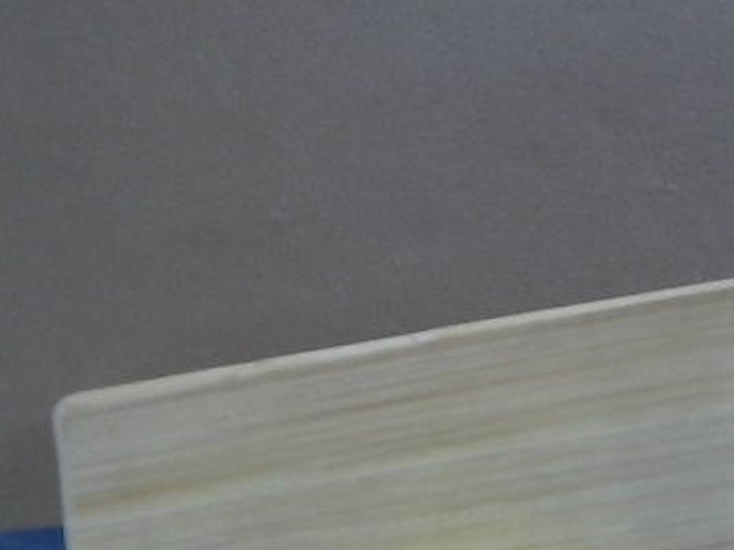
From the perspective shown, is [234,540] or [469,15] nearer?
[234,540]

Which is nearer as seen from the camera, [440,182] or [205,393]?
[205,393]

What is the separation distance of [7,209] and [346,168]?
2.69 inches

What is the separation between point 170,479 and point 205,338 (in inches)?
1.21

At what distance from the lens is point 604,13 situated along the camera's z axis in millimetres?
188

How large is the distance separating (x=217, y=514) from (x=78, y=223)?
0.066 m

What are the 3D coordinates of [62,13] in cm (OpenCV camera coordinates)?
(-6.3, -5.4, 19.5)

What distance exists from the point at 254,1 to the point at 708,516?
13.0cm

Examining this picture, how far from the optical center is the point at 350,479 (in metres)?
0.160

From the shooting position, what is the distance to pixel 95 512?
16.3cm

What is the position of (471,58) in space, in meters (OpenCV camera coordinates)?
(0.021, -0.044, 0.188)

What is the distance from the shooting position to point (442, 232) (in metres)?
0.184

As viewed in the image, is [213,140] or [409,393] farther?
[213,140]

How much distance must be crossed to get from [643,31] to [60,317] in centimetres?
12.8

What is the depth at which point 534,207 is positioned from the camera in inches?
7.21

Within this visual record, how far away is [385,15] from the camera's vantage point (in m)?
0.191

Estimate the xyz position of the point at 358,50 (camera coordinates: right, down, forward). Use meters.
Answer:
(-0.002, -0.046, 0.190)

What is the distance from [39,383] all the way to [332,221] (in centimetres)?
6.4

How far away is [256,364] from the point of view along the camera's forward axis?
166 millimetres

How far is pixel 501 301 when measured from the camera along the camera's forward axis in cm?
18.1

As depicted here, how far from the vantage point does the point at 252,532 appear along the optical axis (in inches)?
6.31
